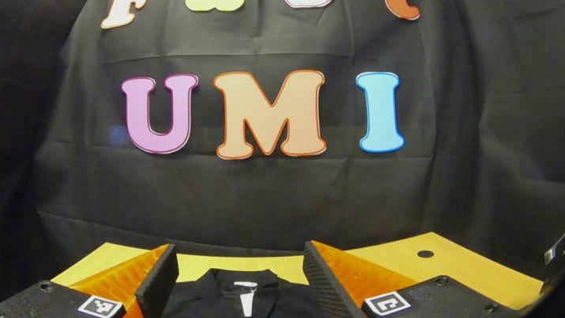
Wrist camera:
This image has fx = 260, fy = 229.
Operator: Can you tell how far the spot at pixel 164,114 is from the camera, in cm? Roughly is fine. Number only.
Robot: 74
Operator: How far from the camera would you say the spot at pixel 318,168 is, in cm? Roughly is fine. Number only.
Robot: 77
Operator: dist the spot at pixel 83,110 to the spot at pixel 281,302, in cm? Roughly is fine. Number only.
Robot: 97
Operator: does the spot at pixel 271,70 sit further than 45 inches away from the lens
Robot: No.
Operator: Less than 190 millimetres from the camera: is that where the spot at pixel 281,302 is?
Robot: No.
